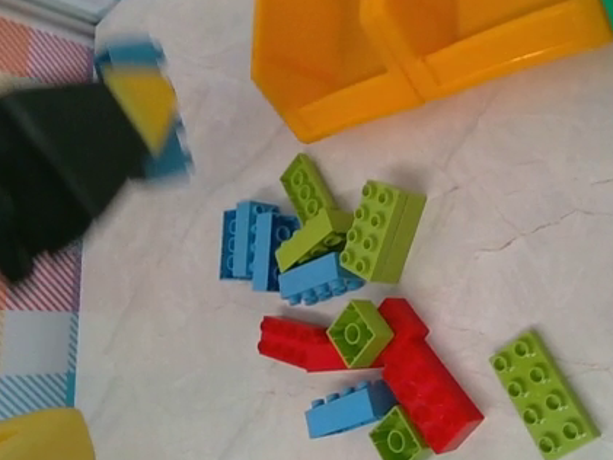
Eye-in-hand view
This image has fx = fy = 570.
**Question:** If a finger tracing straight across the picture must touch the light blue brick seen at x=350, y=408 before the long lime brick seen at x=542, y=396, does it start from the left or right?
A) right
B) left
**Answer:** B

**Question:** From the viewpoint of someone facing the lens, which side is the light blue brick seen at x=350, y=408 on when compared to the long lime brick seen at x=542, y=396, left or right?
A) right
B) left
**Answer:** A

